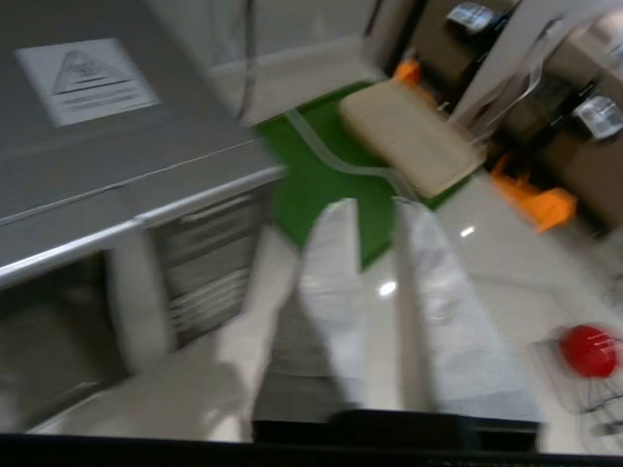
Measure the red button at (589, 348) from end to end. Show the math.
Actual span ≈ 7.5 cm
Edge pixels: (589, 325), (589, 378)
Span in pixels = 378 - 325 = 53 px
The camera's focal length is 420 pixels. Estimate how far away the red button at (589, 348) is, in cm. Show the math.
Distance from the camera = focal length · actual span / span in pixels = 420 · 7.5 / 53 = 59.4 cm
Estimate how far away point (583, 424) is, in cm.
58.3
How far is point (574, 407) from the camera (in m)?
0.59
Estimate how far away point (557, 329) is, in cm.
66.2
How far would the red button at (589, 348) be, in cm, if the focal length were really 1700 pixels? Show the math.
Distance from the camera = focal length · actual span / span in pixels = 1700 · 7.5 / 53 = 240.6 cm
